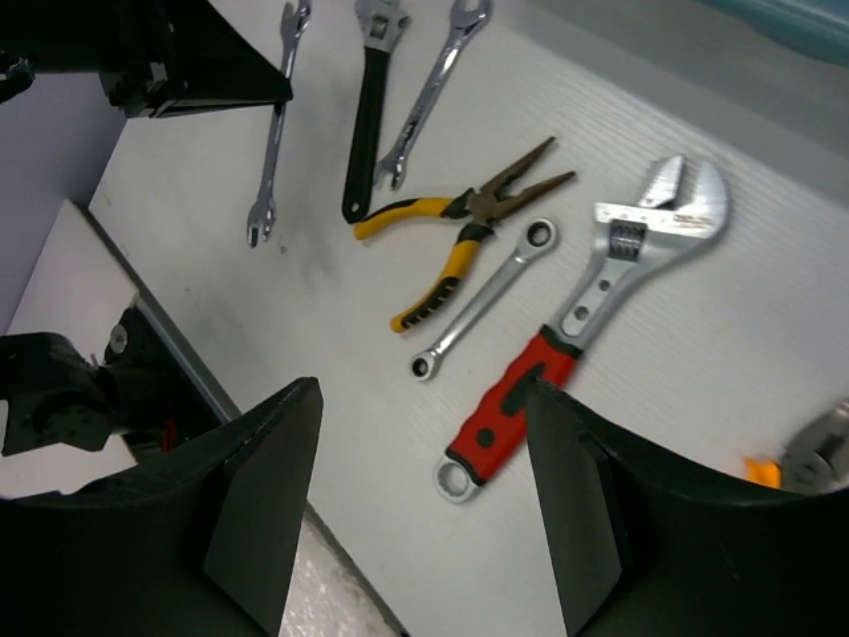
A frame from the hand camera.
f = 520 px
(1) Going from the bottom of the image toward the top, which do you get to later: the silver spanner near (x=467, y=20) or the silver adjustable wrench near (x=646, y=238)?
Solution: the silver spanner
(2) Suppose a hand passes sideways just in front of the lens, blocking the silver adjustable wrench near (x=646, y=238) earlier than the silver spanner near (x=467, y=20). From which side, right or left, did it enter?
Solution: right
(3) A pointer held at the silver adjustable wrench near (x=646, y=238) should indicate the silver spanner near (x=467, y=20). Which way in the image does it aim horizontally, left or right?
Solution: left
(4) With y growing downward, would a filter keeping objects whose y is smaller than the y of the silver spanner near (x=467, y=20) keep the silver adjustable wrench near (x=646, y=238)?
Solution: no
